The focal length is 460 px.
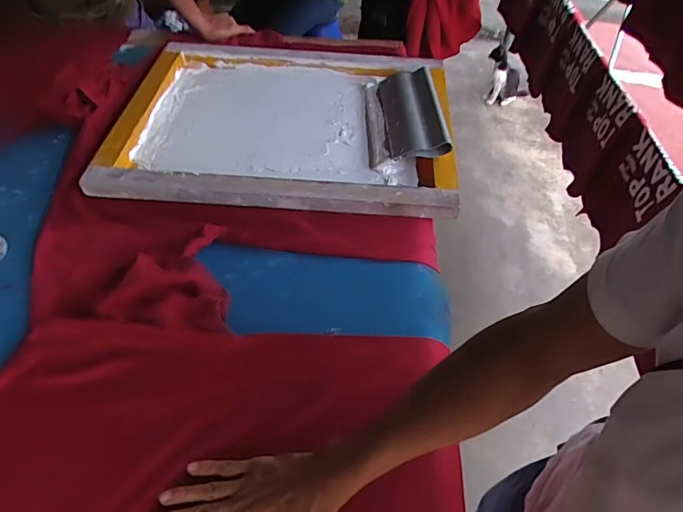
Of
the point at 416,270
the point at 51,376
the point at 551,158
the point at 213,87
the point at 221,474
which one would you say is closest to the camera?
the point at 221,474

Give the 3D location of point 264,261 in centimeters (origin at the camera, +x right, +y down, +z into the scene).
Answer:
(-11.3, 0.9, 68.2)

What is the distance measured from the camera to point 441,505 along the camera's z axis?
472 mm

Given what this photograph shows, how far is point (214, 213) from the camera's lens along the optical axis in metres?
0.734

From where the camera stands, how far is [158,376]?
0.557 meters

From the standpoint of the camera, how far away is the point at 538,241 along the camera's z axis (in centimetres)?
202.8

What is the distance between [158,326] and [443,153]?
53.9 centimetres

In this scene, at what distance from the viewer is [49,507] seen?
0.481 m

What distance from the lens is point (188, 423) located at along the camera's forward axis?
518 millimetres

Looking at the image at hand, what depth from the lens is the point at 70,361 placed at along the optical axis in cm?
58.1

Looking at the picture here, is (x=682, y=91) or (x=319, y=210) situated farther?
(x=682, y=91)

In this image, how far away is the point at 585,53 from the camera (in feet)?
5.680

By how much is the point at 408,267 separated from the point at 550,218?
5.672 ft

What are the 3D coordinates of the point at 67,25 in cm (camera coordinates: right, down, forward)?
(-68.1, -57.5, 117.4)

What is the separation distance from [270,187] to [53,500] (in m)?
0.480

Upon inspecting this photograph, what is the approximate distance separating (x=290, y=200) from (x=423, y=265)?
23.7 centimetres

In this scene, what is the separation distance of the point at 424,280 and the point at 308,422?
0.264m

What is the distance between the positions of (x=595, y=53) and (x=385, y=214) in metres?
1.457

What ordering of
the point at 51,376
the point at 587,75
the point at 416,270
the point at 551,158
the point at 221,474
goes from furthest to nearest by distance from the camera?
1. the point at 551,158
2. the point at 587,75
3. the point at 416,270
4. the point at 51,376
5. the point at 221,474

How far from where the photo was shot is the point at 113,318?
61.1 centimetres

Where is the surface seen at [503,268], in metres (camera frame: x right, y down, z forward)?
(0.677, 0.051, 1.870)

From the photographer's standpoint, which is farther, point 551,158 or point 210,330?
point 551,158

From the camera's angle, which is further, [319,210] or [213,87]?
[213,87]
